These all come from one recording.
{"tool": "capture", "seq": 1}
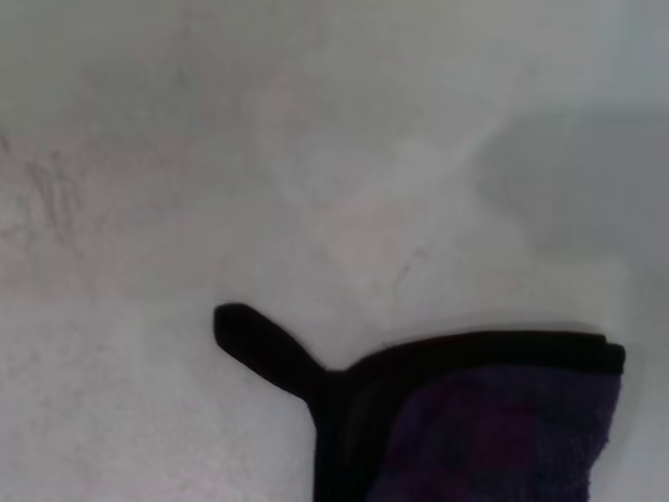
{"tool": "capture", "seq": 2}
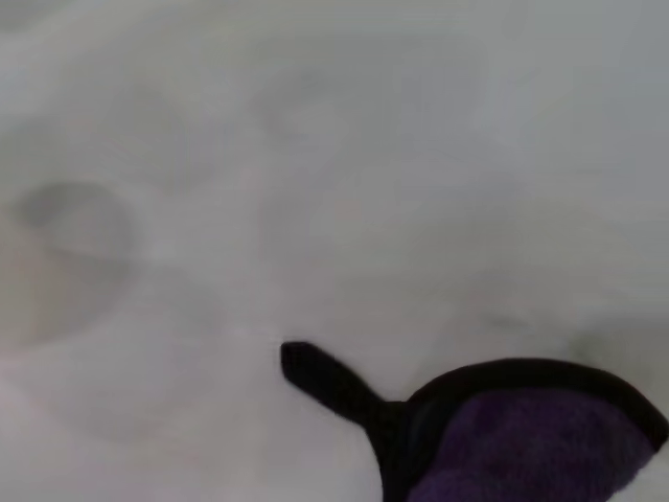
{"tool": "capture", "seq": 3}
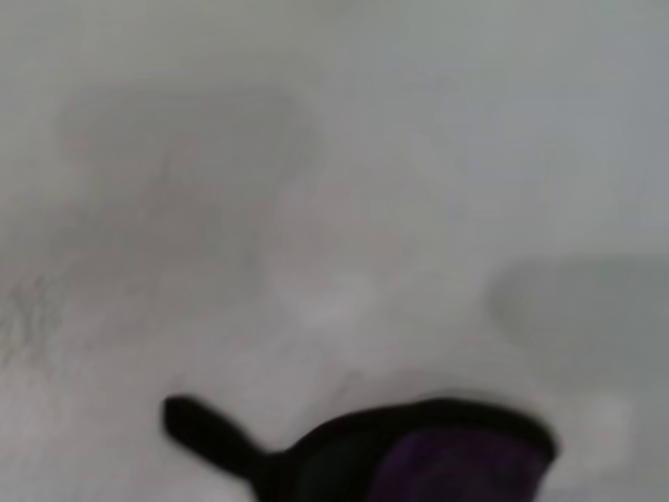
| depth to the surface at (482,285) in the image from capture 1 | 0.268 meters. |
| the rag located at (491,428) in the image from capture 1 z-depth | 0.241 meters. |
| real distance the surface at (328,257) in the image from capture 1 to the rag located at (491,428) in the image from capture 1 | 0.093 meters. |
